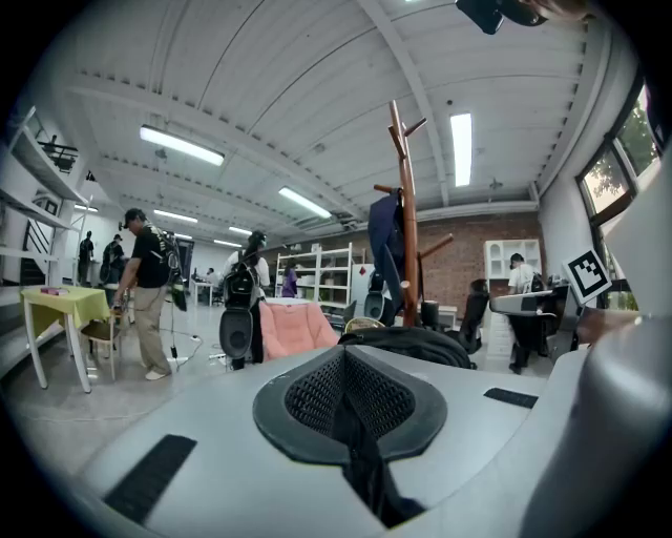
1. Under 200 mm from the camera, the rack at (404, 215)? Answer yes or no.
no
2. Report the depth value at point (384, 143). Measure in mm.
1752 mm
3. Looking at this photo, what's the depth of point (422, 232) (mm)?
3258 mm
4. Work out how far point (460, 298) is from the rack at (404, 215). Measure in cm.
331.7 cm
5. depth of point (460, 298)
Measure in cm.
269.3 cm
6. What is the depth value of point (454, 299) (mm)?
2757 mm
